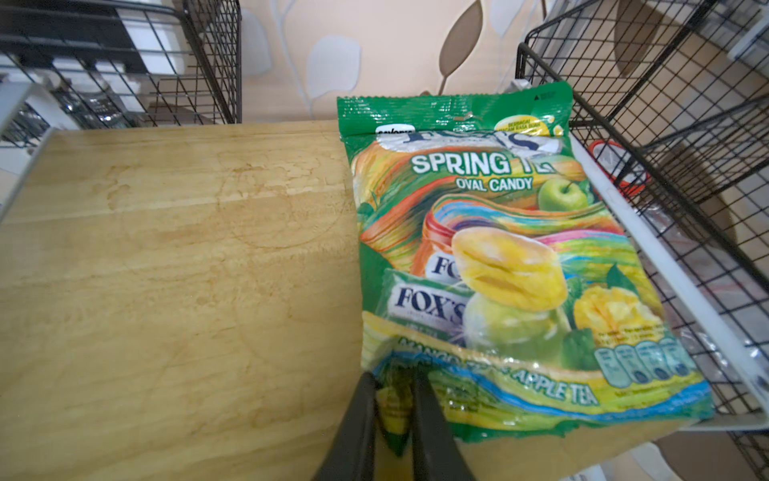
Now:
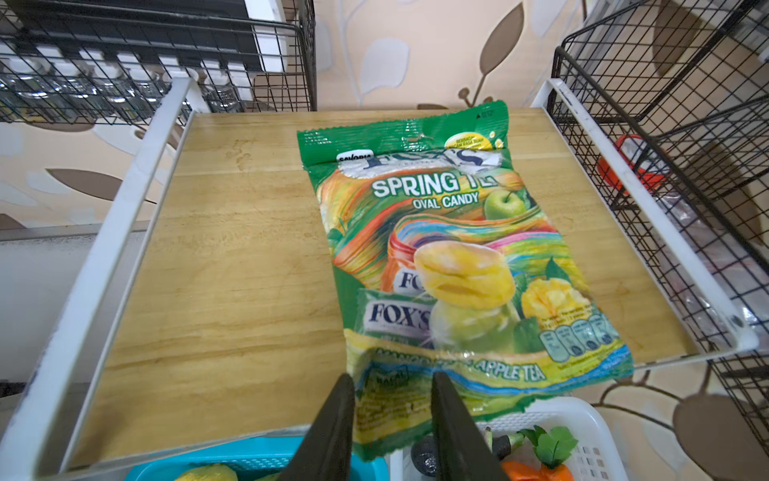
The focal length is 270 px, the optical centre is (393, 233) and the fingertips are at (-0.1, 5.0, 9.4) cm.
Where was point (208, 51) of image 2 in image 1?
[48, 45]
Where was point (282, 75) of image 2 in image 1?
[176, 78]
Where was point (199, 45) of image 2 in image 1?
[31, 35]
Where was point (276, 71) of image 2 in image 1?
[166, 73]
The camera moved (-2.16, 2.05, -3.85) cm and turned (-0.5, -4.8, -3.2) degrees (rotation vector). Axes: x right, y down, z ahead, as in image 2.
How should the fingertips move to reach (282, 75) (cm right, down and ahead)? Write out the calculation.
Match in image 1: (176, 78)
Lens distortion: small
Corrected for the turn = (176, 78) rotated by (0.5, 4.8, 3.2) degrees = (218, 73)
Shift in x = 218 - 282 = -64 px
Pixels from centre = 218 - 393 = -175 px
Depth = (focal length * move right - pixels from centre * move ahead) / shift = (270 * (-2.16) - (-175) * (-3.85)) / (-64) = (-583.2 - 673.75) / (-64) = -1256.95 / (-64) = 19.6 cm
Right of the camera: about -8.2 cm
Down from the camera: about -10.8 cm
Offset = (right, down, depth) - fingertips = (-8.2, -10.8, 19.6) - (-0.1, 5.0, 9.4) = (-8.1, -15.8, 10.2) cm
If I closed now, would that point be between the fingertips? no
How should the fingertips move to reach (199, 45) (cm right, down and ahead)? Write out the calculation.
Match in image 1: (31, 35)
Lens distortion: small
Corrected for the turn = (31, 35) rotated by (0.5, 4.8, 3.2) degrees = (96, 33)
Shift in x = 96 - 199 = -103 px
Pixels from centre = 96 - 393 = -297 px
Depth = (focal length * move right - pixels from centre * move ahead) / shift = (270 * (-2.16) - (-297) * (-3.85)) / (-103) = (-583.2 - 1143.45) / (-103) = -1726.65 / (-103) = 16.8 cm
Right of the camera: about -12.2 cm
Down from the camera: about -11.1 cm
Offset = (right, down, depth) - fingertips = (-12.2, -11.1, 16.8) - (-0.1, 5.0, 9.4) = (-12.1, -16.1, 7.4) cm
If I closed now, would that point be between the fingertips? no
